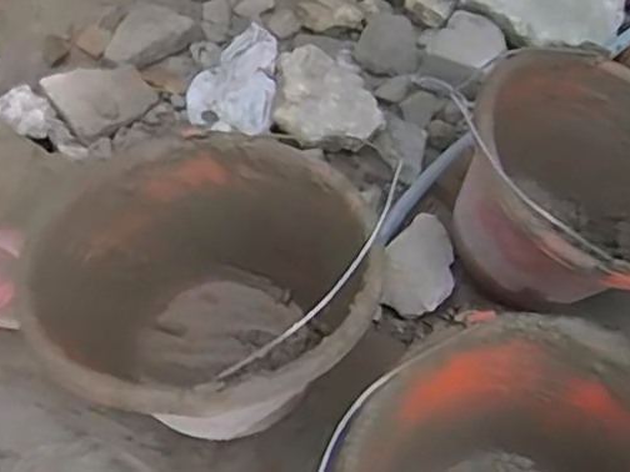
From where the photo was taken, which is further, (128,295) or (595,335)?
(128,295)

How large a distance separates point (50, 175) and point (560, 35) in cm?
58.0

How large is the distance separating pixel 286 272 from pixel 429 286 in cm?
14.7

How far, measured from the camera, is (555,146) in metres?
0.752

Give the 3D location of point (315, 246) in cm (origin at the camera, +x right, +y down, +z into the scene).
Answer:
(0.1, 0.9, 62.4)

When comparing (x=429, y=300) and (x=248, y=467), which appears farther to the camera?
(x=429, y=300)

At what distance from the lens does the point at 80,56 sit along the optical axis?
3.047 ft

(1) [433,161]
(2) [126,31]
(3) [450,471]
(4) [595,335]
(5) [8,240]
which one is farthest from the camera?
(2) [126,31]

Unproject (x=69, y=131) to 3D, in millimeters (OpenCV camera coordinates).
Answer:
(-274, -117, 844)

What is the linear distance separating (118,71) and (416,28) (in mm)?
367

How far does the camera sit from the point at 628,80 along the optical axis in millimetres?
687

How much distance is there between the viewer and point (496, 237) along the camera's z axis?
0.643 m

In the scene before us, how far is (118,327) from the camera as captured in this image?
0.645 metres

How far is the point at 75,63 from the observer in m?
0.923

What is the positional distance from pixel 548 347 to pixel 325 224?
0.200 meters

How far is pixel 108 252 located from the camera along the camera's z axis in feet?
2.003

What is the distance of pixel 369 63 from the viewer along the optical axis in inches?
35.15

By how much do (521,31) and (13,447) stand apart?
68.1 centimetres

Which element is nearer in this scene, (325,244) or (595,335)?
(595,335)

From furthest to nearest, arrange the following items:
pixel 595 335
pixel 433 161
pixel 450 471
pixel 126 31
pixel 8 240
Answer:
pixel 126 31 > pixel 433 161 > pixel 8 240 > pixel 450 471 > pixel 595 335

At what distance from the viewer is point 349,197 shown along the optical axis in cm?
56.4

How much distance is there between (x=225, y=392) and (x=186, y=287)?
0.740ft

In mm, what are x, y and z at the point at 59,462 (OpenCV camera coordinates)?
(-214, 190, 634)
